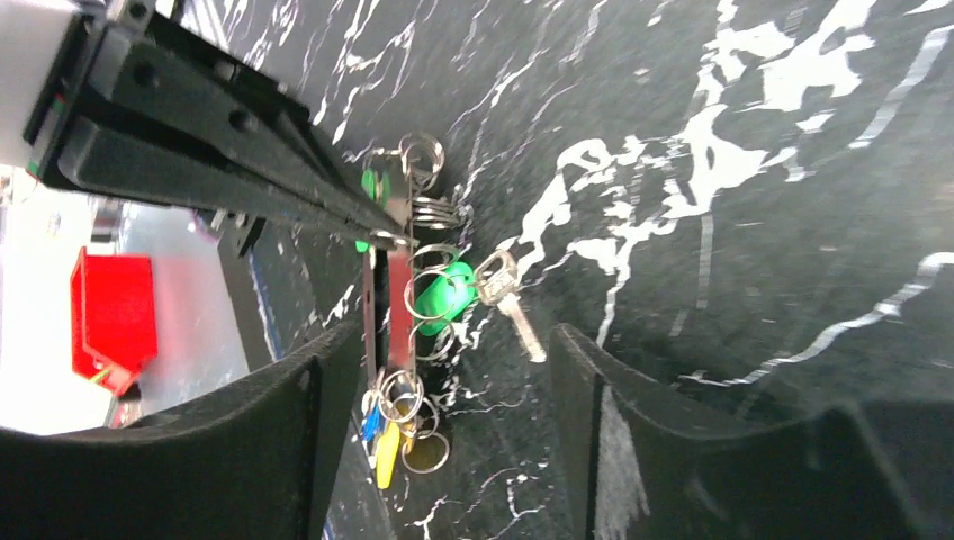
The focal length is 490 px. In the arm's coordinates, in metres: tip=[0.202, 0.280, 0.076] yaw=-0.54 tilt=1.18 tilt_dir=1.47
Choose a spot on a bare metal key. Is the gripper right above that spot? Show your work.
Bare metal key: pixel (498, 286)
Where the gripper would land: (568, 332)
Offset right in the picture ≈ -0.036 m
Offset up in the picture ≈ 0.021 m
Picture right, in the arm's axes = (cos(yaw), sin(yaw)) = (cos(-0.54), sin(-0.54)) = (0.858, -0.514)
Picture up, in the arm's axes = (-sin(yaw), cos(yaw)) = (0.514, 0.858)
Move = offset right * picture right + offset up * picture up = -0.036 * (0.858, -0.514) + 0.021 * (0.514, 0.858) = (-0.020, 0.037) m
New position = tip + move = (0.202, 0.280) + (-0.020, 0.037) = (0.182, 0.317) m
Length of the move = sqrt((-0.020)^2 + 0.037^2) = 0.042 m
Lined up (within 0.02 m)? 0.042 >= 0.02, so no
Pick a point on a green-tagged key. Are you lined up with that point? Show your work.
Green-tagged key: pixel (446, 298)
Where the gripper would land: (568, 332)
Offset right in the picture ≈ -0.062 m
Offset up in the picture ≈ 0.016 m
Picture right, in the arm's axes = (cos(yaw), sin(yaw)) = (cos(-0.54), sin(-0.54)) = (0.858, -0.514)
Picture up, in the arm's axes = (-sin(yaw), cos(yaw)) = (0.514, 0.858)
Move = offset right * picture right + offset up * picture up = -0.062 * (0.858, -0.514) + 0.016 * (0.514, 0.858) = (-0.045, 0.046) m
New position = tip + move = (0.202, 0.280) + (-0.045, 0.046) = (0.157, 0.326) m
Length of the move = sqrt((-0.045)^2 + 0.046^2) = 0.064 m
Lined up (within 0.02 m)? 0.064 >= 0.02, so no
